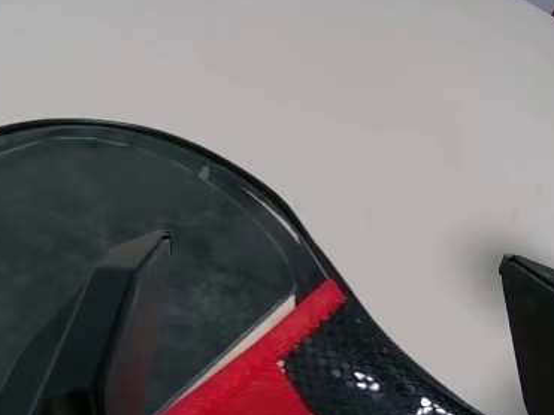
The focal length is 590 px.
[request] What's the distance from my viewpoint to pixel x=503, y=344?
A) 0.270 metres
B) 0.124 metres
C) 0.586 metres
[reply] A) 0.270 metres
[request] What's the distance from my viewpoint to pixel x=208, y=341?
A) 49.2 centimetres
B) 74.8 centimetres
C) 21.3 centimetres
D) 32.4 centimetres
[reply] C) 21.3 centimetres
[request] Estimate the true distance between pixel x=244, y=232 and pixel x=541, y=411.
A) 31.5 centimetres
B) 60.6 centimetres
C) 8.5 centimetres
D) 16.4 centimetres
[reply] D) 16.4 centimetres
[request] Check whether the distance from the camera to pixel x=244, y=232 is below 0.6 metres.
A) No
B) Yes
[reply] B) Yes
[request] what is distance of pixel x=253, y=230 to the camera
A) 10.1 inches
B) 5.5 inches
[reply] A) 10.1 inches
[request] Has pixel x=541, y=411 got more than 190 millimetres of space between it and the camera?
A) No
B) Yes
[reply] A) No
